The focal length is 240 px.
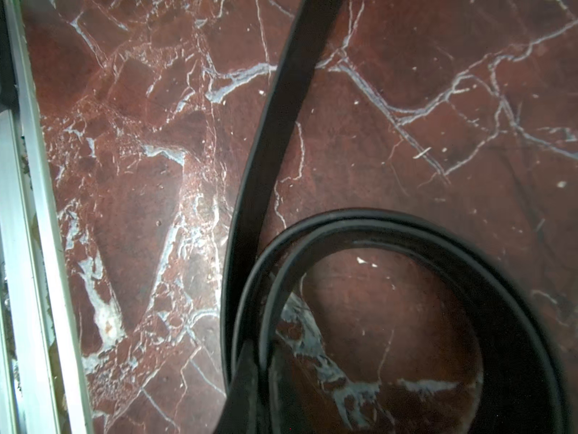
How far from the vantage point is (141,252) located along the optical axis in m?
0.136

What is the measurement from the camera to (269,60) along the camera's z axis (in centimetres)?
14.5

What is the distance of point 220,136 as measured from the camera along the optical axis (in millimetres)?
141

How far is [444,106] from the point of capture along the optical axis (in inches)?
5.29

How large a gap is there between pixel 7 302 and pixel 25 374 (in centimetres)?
4.4

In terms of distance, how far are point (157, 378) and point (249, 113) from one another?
0.149 metres

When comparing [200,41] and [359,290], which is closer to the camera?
[359,290]

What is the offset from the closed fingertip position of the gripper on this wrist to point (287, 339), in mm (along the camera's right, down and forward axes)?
(10, 9, 30)

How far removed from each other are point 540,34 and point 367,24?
8.2 cm

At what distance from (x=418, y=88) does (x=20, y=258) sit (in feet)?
0.855

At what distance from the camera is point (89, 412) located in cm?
12.7

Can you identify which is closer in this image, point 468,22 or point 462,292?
point 462,292

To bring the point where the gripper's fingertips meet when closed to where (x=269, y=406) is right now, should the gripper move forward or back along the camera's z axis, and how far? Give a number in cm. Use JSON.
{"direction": "back", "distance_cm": 2.3}

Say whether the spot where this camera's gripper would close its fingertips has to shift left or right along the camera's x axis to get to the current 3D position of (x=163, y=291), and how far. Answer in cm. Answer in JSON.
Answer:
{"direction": "left", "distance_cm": 6.2}

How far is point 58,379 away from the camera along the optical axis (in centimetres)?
13.0

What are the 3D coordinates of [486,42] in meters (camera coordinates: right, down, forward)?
(0.100, -0.083, 0.137)

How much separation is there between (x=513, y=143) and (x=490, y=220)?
37 millimetres

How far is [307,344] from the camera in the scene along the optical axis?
0.409 feet

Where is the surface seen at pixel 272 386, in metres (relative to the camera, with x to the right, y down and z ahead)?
(-0.005, 0.046, 0.072)

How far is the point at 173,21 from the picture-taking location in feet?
0.504

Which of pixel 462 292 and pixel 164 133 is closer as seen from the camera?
pixel 462 292

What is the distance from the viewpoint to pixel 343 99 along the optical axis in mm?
139

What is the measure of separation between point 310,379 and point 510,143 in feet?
0.472

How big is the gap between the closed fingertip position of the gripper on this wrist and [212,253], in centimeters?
5.9

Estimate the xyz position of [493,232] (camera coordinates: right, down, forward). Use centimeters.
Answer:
(9.4, 0.7, 12.6)
